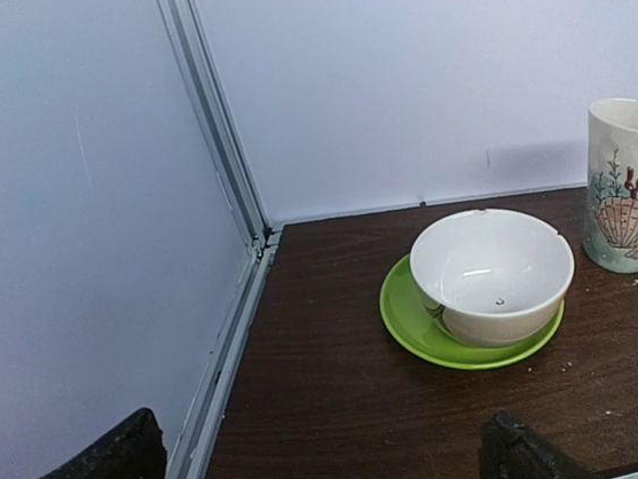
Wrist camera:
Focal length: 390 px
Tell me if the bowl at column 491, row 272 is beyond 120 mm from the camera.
yep
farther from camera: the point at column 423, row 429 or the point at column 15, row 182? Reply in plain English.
The point at column 423, row 429, I'd say.
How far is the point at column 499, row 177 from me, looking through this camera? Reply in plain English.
The camera is 450 mm from the point at column 499, row 177.
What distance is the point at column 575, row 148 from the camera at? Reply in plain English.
The depth is 413 mm.
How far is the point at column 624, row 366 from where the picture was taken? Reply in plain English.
Around 209 mm.
